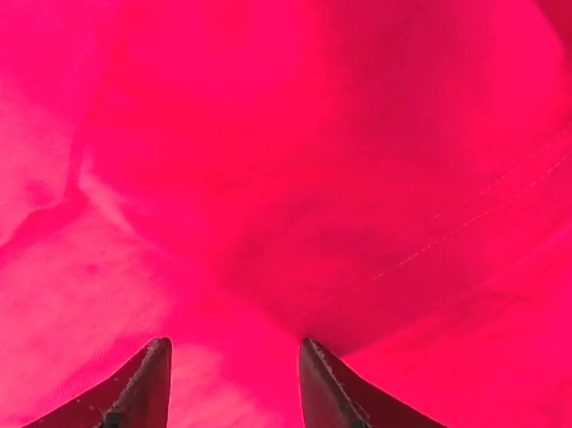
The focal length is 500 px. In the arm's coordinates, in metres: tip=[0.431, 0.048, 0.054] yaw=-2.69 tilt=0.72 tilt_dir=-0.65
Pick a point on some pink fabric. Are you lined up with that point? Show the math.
Pink fabric: pixel (82, 167)
Spot straight below the gripper: (272, 318)
Error right in the picture ≈ -0.073 m
Error up in the picture ≈ 0.054 m
Picture right, in the arm's axes = (cos(yaw), sin(yaw)) = (cos(-2.69), sin(-2.69)) = (-0.900, -0.436)
Picture up, in the arm's axes = (-sin(yaw), cos(yaw)) = (0.436, -0.900)
Move = error right × picture right + error up × picture up = -0.073 × (-0.900, -0.436) + 0.054 × (0.436, -0.900) = (0.089, -0.017) m
Target = tip + move = (0.431, 0.048) + (0.089, -0.017) = (0.520, 0.031) m
Distance to move = √(0.089² + (-0.017)²) = 0.091 m
Lined up (within 0.02 m)? 0.091 ≥ 0.02, so no
